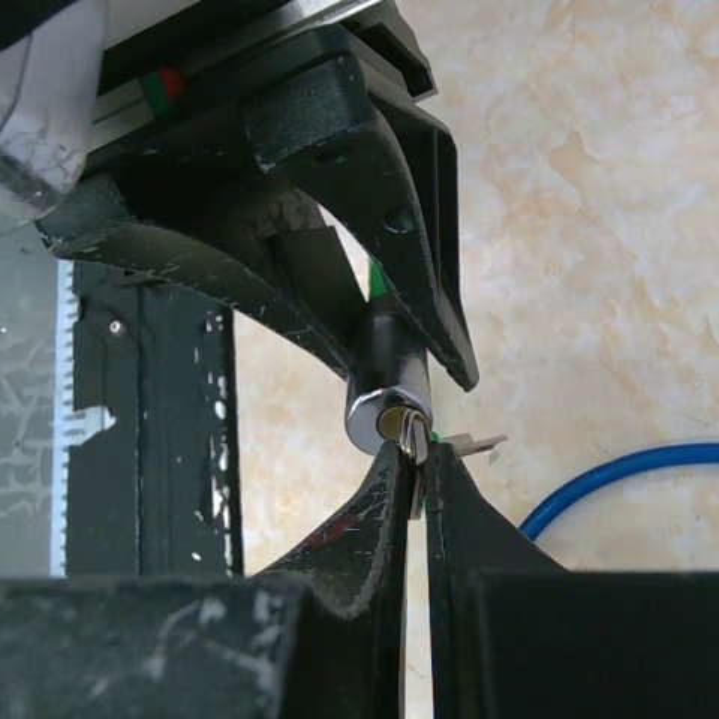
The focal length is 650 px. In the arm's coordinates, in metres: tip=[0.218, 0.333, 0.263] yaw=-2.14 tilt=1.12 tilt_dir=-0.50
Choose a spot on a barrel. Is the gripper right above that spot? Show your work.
Barrel: pixel (385, 396)
Where the gripper would land: (495, 498)
Offset right in the image ≈ -0.009 m
Offset up in the image ≈ 0.013 m
Image right, in the arm's axes = (cos(yaw), sin(yaw)) = (cos(-2.14), sin(-2.14)) = (-0.539, -0.842)
Image up, in the arm's axes = (-sin(yaw), cos(yaw)) = (0.842, -0.539)
Move = offset right · image right + offset up · image up = -0.009 · (-0.539, -0.842) + 0.013 · (0.842, -0.539) = (0.016, 0.001) m
Goal = tip + move = (0.218, 0.333) + (0.016, 0.001) = (0.234, 0.334) m
Length of the move = √(0.016² + 0.001²) = 0.016 m
Lined up (within 0.02 m)? 0.016 < 0.02, so yes
